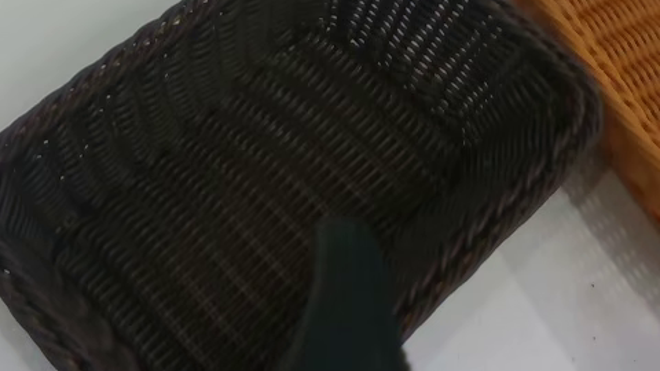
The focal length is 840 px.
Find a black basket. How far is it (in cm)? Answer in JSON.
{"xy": [260, 166], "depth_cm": 51.2}
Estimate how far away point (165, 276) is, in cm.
47.5
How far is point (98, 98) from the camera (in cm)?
42.8
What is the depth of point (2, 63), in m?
0.564
